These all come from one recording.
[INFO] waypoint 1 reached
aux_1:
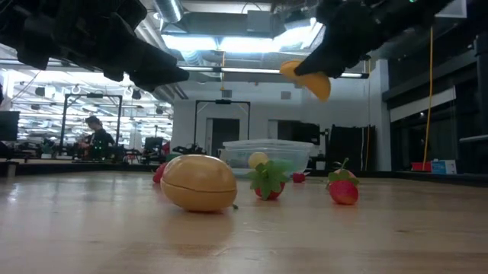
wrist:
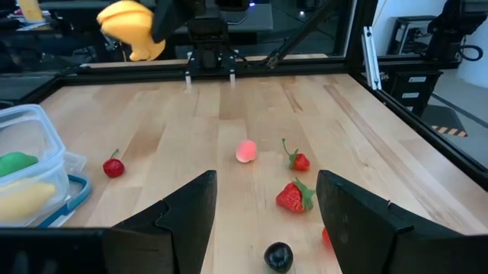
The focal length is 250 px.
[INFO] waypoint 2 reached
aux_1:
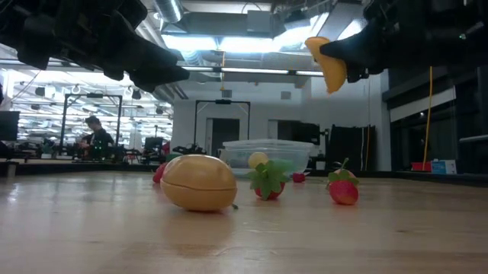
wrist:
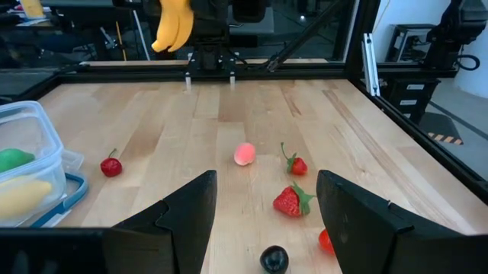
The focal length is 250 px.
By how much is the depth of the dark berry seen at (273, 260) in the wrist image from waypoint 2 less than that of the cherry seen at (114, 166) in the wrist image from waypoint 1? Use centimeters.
10.8
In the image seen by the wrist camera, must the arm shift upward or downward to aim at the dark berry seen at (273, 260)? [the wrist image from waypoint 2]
down
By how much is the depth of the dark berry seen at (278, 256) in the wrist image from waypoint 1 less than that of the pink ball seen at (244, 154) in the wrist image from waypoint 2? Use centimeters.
12.6
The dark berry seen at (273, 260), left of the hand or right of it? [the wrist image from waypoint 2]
right
